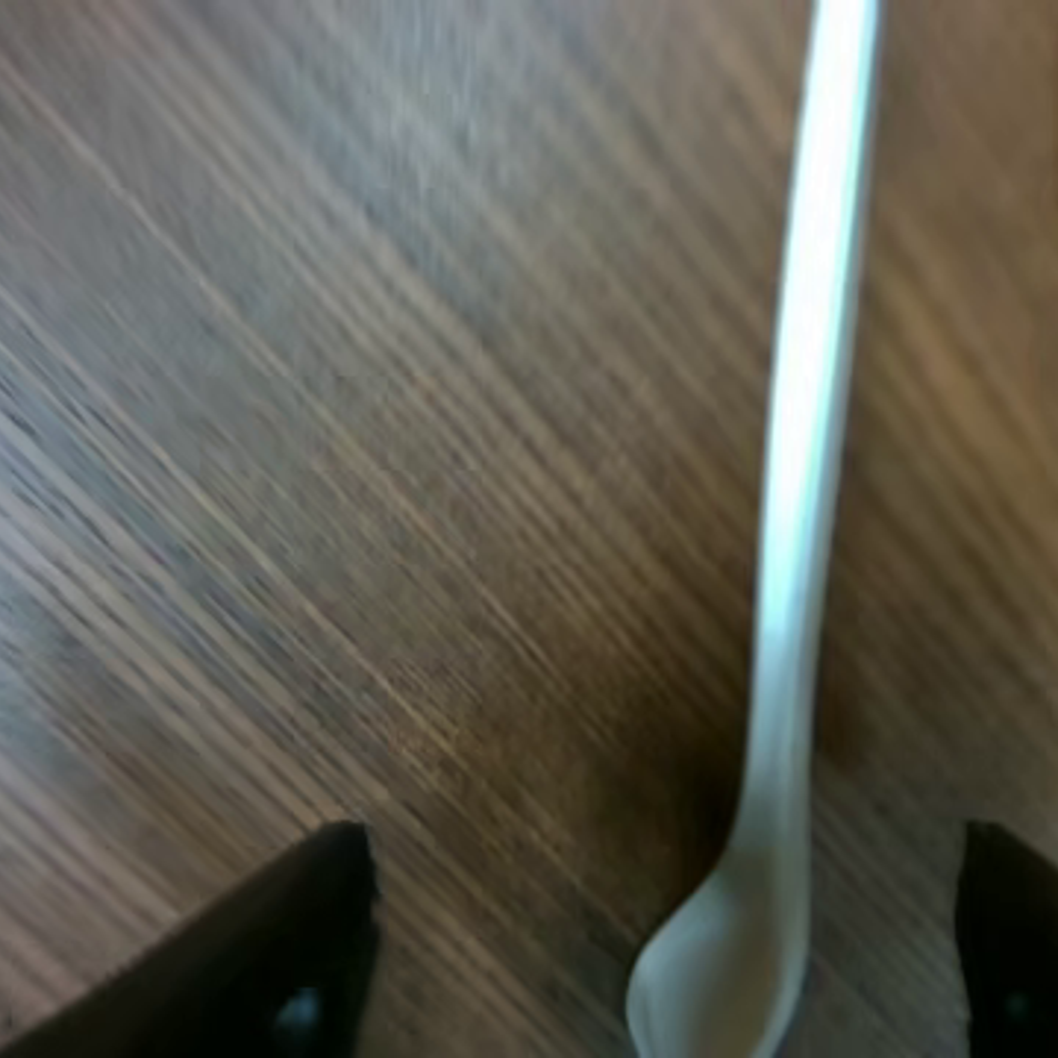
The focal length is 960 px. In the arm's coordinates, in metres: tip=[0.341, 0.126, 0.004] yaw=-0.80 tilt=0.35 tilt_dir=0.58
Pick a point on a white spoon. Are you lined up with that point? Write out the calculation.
White spoon: pixel (718, 971)
Where the gripper would land: (653, 805)
Error right in the image ≈ 0.007 m
Error up in the image ≈ -0.021 m
Image right, in the arm's axes = (cos(yaw), sin(yaw)) = (cos(-0.80), sin(-0.80)) = (0.697, -0.717)
Image up, in the arm's axes = (-sin(yaw), cos(yaw)) = (0.717, 0.697)
Move = error right × image right + error up × image up = 0.007 × (0.697, -0.717) + (-0.021) × (0.717, 0.697) = (-0.010, -0.020) m
New position = tip + move = (0.341, 0.126) + (-0.010, -0.020) = (0.331, 0.106) m
Length of the move = √((-0.010)² + (-0.020)²) = 0.022 m
Lined up (within 0.02 m)? 0.022 ≥ 0.02, so no
